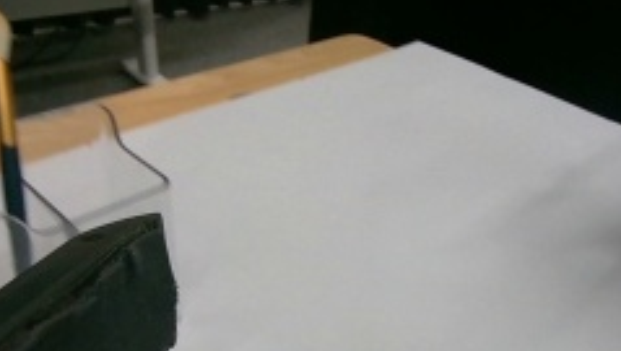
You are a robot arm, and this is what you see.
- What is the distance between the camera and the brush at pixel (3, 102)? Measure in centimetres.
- 26 centimetres.
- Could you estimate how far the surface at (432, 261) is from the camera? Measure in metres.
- 0.36 metres from the camera.
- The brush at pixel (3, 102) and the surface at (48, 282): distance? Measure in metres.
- 0.21 metres
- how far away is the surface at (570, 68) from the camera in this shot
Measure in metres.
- It's about 1.16 metres away.
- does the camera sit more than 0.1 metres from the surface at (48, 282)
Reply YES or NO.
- NO
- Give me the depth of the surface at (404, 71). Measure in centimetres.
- The depth is 62 centimetres.
